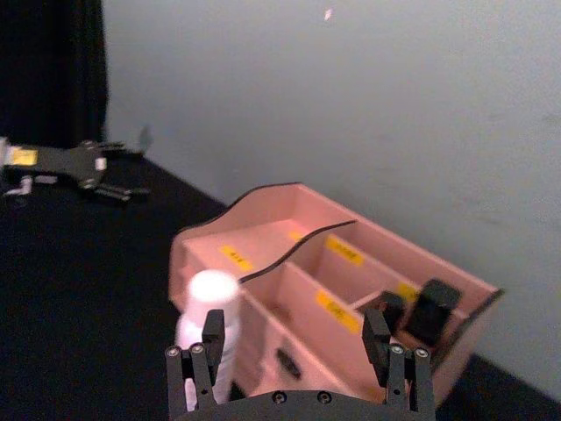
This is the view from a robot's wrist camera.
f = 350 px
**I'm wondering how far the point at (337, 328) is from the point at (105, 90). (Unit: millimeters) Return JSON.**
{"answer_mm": 939}

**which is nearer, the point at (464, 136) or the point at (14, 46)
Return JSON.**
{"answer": "point at (464, 136)"}

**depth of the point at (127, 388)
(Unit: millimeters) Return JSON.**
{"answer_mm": 308}

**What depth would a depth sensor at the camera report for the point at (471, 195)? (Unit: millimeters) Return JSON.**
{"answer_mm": 407}

